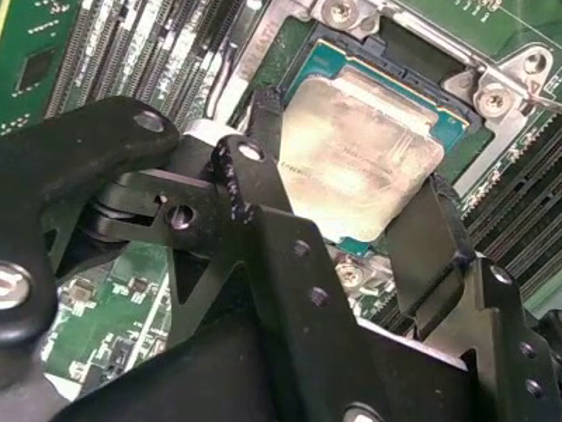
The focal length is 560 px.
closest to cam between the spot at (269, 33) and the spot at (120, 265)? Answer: spot at (269, 33)
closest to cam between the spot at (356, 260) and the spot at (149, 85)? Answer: spot at (149, 85)
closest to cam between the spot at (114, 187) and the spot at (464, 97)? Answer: spot at (114, 187)
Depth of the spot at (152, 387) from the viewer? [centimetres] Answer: 6.3
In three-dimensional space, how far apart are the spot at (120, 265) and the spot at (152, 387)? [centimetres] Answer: 13.0
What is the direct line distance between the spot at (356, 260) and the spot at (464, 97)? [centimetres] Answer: 5.9
